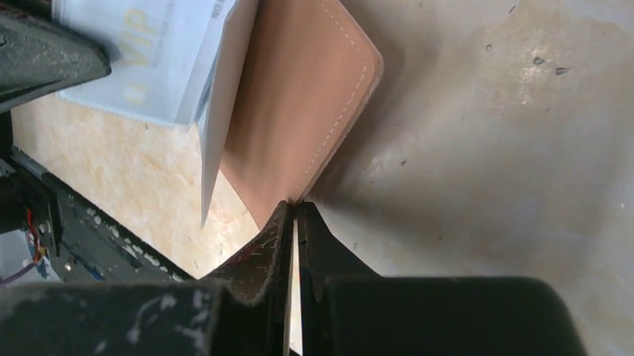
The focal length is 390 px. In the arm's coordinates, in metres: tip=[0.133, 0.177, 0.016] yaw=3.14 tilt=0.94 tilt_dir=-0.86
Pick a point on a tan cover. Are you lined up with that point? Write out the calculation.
Tan cover: at (312, 69)
Where the gripper would land if lowered vertically: (315, 201)
Gap right in the picture ~ 0.009 m
Gap up in the picture ~ 0.052 m
Picture right, in the arm's axes = (cos(yaw), sin(yaw)) = (cos(3.14), sin(3.14)) = (-1.000, 0.002)
Picture up, in the arm's axes = (-sin(yaw), cos(yaw)) = (-0.002, -1.000)
Move = gap right * picture right + gap up * picture up = 0.009 * (-1.000, 0.002) + 0.052 * (-0.002, -1.000) = (-0.009, -0.052) m
Goal = tip + move = (0.133, 0.177) + (-0.009, -0.052) = (0.124, 0.125) m
Length of the move = sqrt((-0.009)**2 + (-0.052)**2) = 0.053 m
Lined up (within 0.02 m)? 0.053 >= 0.02, so no
